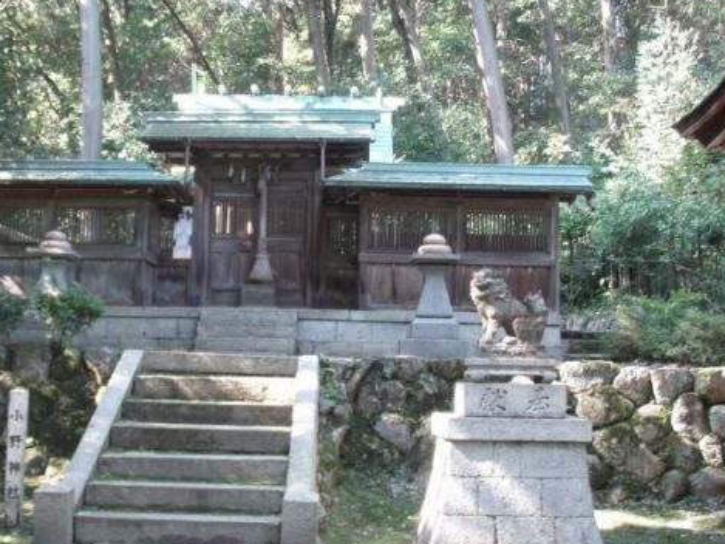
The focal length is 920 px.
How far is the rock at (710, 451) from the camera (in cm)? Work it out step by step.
Endpoints: (711, 433), (711, 466)
Actual size ≈ 36.5 cm
Size in the image = 466 − 433 = 33 px
Depth = focal length × actual size / size in the image = 920 × 36.5 / 33 = 1017.6 cm
